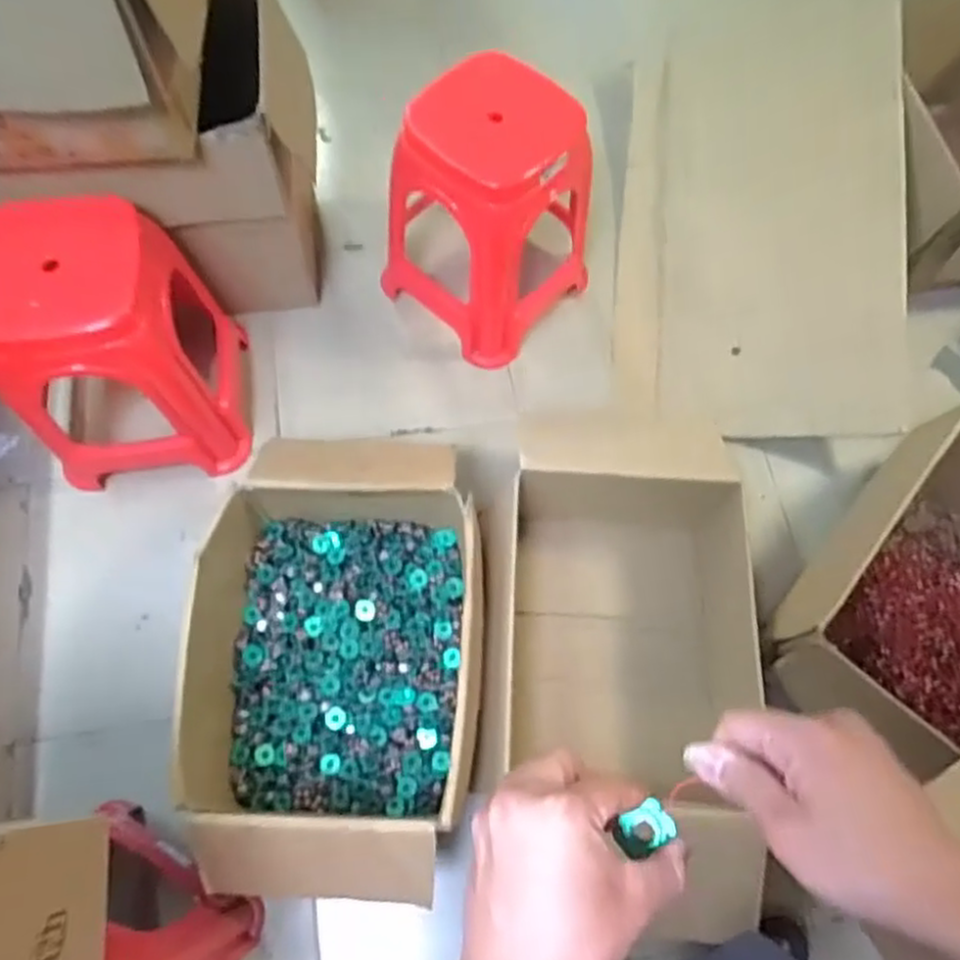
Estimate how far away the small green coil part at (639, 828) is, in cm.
39.6
